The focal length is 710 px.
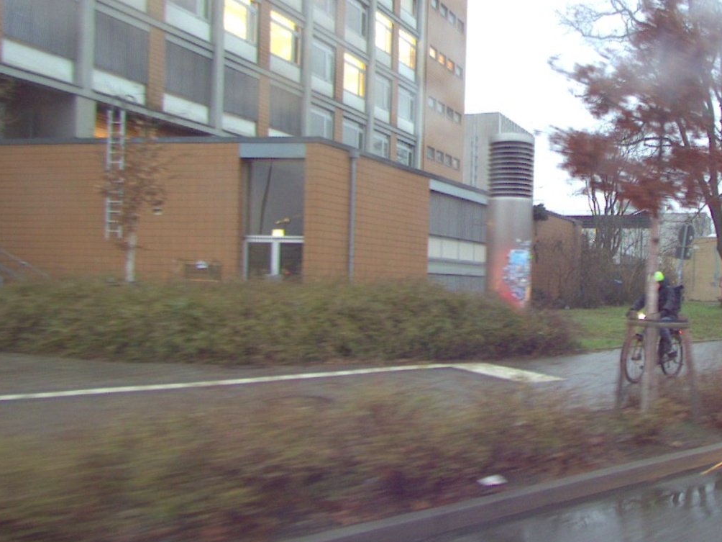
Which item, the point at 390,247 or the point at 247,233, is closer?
the point at 247,233

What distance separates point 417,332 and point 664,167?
18.9 ft

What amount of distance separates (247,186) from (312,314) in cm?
1001

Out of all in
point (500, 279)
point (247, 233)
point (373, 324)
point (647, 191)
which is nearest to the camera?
point (647, 191)

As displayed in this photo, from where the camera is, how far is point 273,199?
74.1 ft

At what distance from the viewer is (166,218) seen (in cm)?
2201

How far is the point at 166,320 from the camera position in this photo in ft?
40.3

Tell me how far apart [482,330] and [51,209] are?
53.1 feet

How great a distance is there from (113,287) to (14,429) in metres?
6.51

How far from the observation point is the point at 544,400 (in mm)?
7098

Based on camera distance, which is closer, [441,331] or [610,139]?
[610,139]

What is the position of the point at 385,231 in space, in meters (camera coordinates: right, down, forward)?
(0.84, -1.20, 22.80)

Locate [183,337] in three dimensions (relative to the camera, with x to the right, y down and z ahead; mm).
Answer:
(-2829, 1048, 12128)

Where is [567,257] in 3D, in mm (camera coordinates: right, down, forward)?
(10102, -672, 33927)

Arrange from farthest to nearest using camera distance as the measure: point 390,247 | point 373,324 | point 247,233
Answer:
point 390,247 → point 247,233 → point 373,324

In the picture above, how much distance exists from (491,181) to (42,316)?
336 inches

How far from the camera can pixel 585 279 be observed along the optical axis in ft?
112

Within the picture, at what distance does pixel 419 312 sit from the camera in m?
12.6

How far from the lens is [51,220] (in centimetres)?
2378

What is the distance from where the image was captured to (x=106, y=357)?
40.2 feet

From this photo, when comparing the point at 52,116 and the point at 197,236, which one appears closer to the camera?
the point at 197,236

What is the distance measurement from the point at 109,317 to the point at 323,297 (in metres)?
3.50

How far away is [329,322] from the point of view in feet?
40.2
